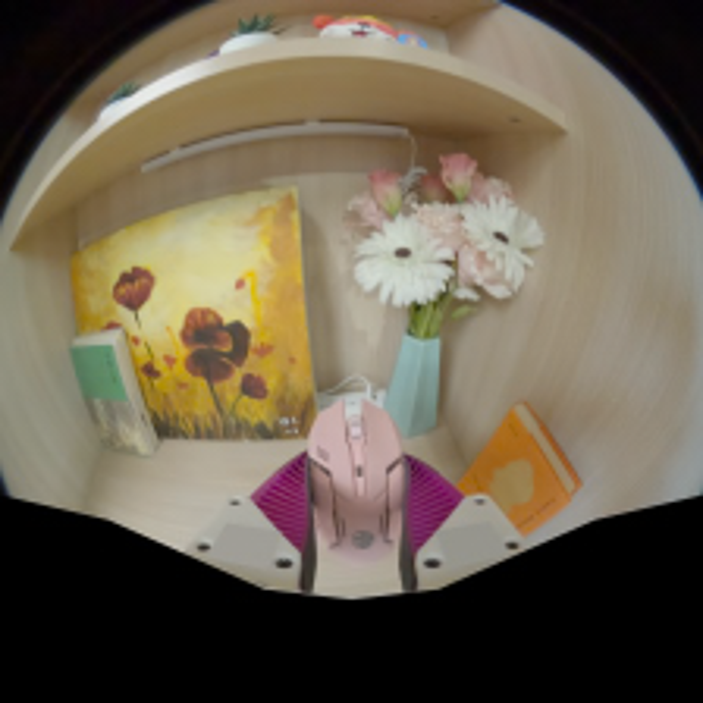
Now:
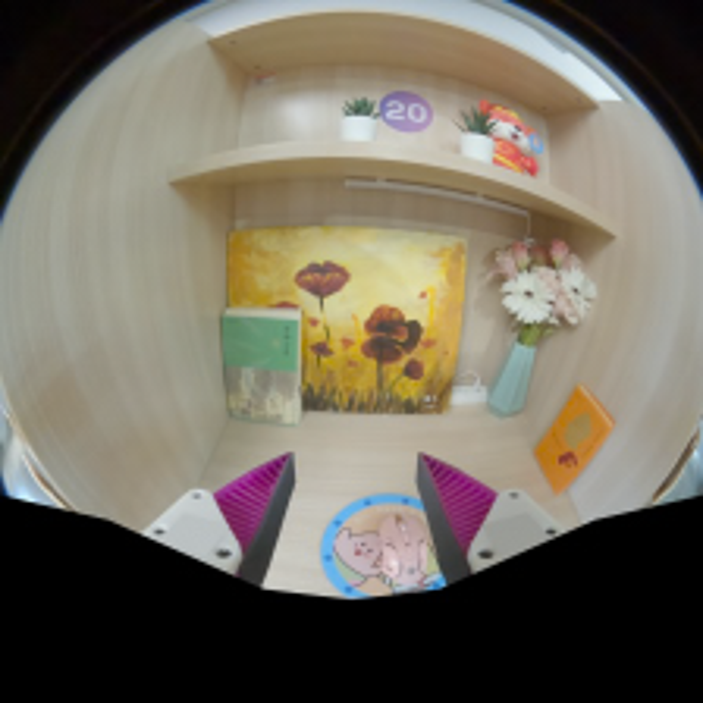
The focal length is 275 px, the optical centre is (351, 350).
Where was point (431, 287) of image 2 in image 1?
[250, 270]
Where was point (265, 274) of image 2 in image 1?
[93, 295]
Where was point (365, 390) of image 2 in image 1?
[207, 415]
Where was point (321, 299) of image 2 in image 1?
[136, 313]
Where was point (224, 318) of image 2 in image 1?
[72, 350]
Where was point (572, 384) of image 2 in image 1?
[509, 400]
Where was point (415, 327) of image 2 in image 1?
[240, 331]
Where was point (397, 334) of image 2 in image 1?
[218, 343]
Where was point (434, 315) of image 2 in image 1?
[262, 309]
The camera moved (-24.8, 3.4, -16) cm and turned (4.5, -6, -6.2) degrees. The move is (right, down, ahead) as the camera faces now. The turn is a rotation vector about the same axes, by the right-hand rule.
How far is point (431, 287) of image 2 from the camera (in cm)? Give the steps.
Match in image 1: (250, 270)
Lens distortion: too large to triangulate
Estimated depth ≈ 52.4 cm
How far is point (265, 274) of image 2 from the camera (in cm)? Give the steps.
Match in image 1: (93, 295)
Lens distortion: too large to triangulate
Estimated depth ≈ 53.0 cm
